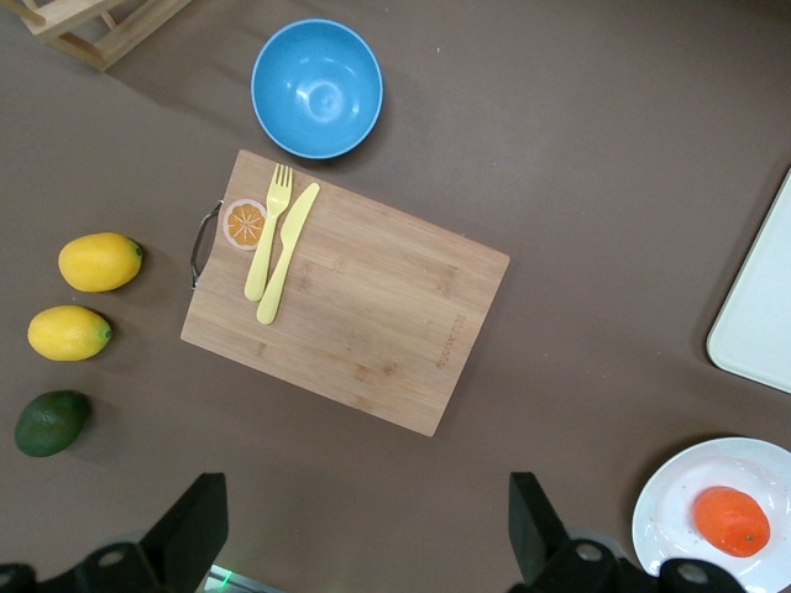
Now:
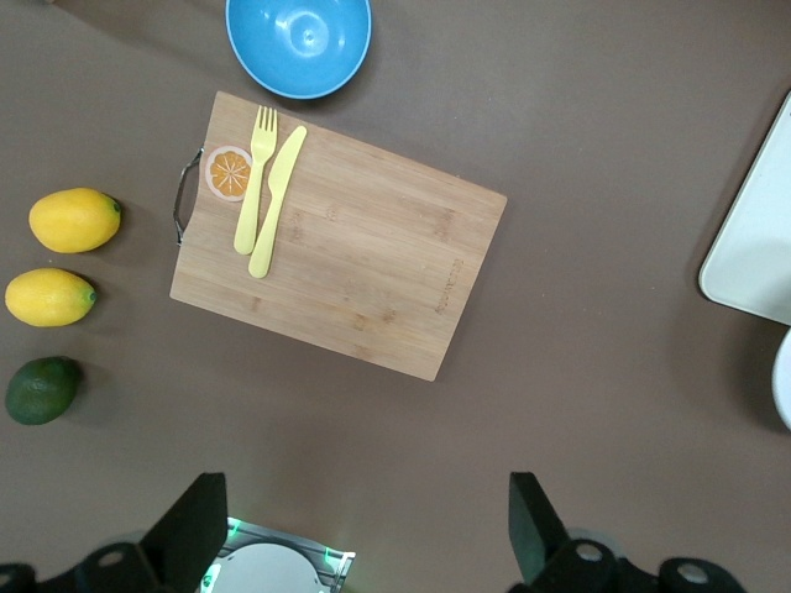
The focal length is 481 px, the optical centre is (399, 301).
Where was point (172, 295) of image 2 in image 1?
[182, 337]
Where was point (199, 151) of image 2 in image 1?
[219, 202]
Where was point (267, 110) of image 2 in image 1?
[284, 168]
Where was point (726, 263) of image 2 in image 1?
[733, 331]
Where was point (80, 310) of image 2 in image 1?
[95, 347]
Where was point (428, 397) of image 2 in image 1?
[426, 453]
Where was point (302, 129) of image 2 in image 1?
[315, 185]
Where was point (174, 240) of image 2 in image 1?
[189, 284]
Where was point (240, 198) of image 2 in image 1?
[253, 247]
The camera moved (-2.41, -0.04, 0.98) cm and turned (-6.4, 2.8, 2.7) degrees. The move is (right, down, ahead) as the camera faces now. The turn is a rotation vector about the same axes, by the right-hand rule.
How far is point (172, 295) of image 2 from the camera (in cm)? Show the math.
In image 1: (182, 337)
Lens distortion: small
With the camera's turn undone = (182, 337) rotated by (6.4, -2.8, -2.7) degrees = (155, 294)
Disparity in x = 155 - 172 = -17 px
Pixels from centre = 155 - 399 = -244 px
Depth = (focal length * move right - pixels from centre * move ahead) / disparity = (481 * (-2.41) - (-244) * 0.98) / (-17) = (-1159.21 - (-239.12)) / (-17) = -920.09 / (-17) = 54.1 cm
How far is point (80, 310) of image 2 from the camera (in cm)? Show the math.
In image 1: (95, 347)
Lens distortion: small
With the camera's turn undone = (95, 347) rotated by (6.4, -2.8, -2.7) degrees = (64, 309)
Disparity in x = 64 - 80 = -16 px
Pixels from centre = 64 - 399 = -335 px
Depth = (focal length * move right - pixels from centre * move ahead) / disparity = (481 * (-2.41) - (-335) * 0.98) / (-16) = (-1159.21 - (-328.3)) / (-16) = -830.91 / (-16) = 51.9 cm
